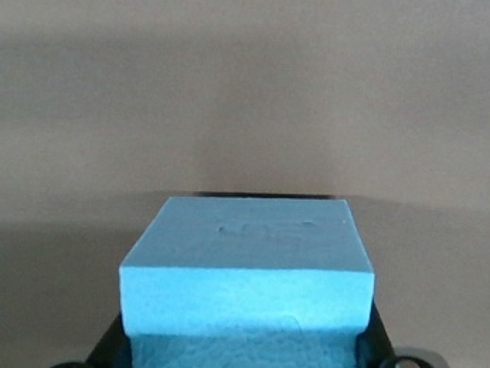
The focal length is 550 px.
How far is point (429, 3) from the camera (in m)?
0.174
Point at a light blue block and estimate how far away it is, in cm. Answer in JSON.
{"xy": [218, 265], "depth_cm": 12.7}
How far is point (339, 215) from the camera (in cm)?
16.6
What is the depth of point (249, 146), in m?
0.188
